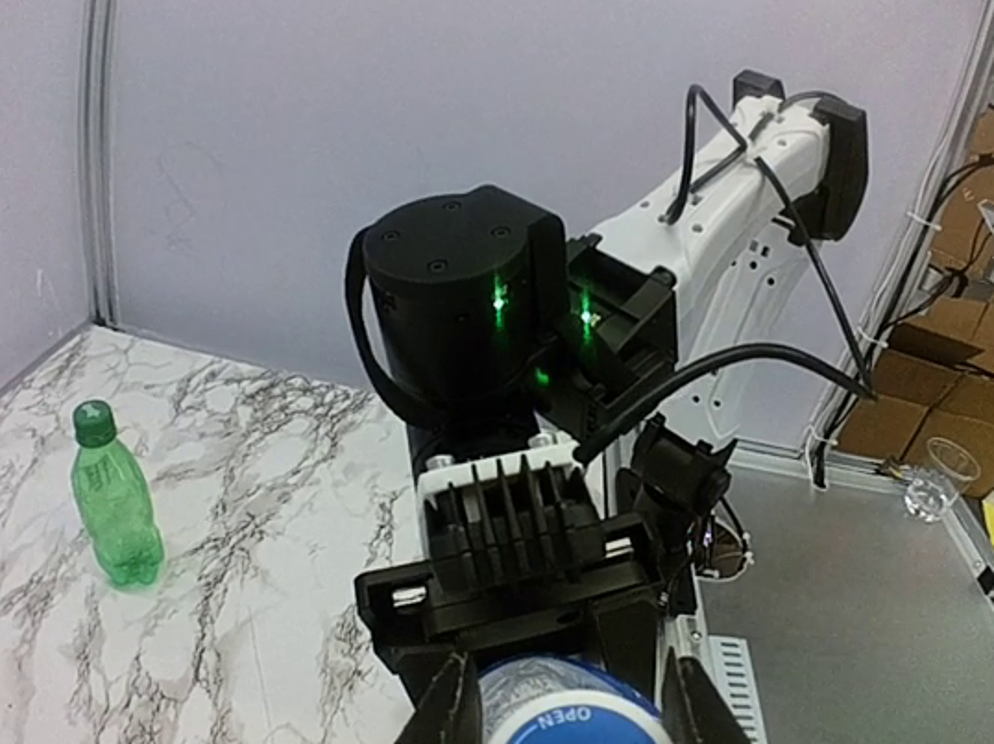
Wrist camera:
What's the lateral misalignment of the green cap relative to the jaws? (in millimetres)
=> 317mm left
Is the green bottle found on the right side of the jaws from the camera's view?
=> nope
Distance from the jaw tips to the green bottle along the approach axis? (in millimetres)
=> 222mm
